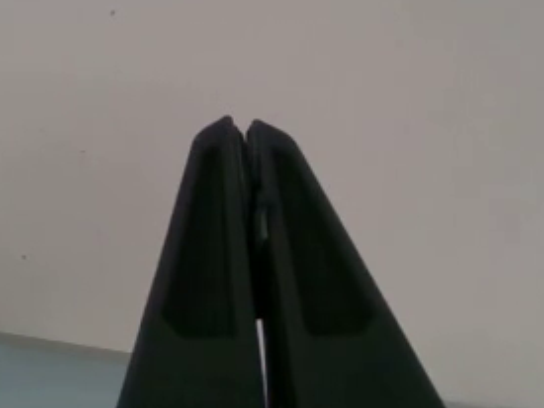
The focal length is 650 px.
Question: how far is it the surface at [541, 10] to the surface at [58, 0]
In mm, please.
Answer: Straight line: 336mm.

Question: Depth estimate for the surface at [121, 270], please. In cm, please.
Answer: Depth: 34.0cm.

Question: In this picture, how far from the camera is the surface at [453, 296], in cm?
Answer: About 33.2cm from the camera.

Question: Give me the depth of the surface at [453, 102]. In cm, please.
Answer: Depth: 40.0cm.

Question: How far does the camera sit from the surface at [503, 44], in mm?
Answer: 426mm from the camera.

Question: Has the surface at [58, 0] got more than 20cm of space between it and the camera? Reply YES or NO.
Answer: YES

